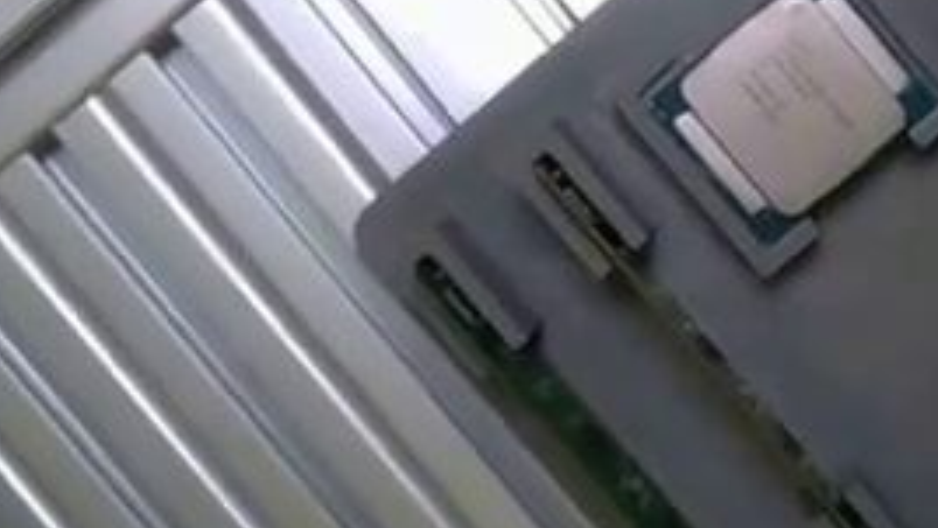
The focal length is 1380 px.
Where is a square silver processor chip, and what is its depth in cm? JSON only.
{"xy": [792, 103], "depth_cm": 31.8}
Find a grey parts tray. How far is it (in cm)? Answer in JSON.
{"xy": [838, 386], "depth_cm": 33.8}
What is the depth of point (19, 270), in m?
0.351
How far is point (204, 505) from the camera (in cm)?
35.6
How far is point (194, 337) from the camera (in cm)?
35.3
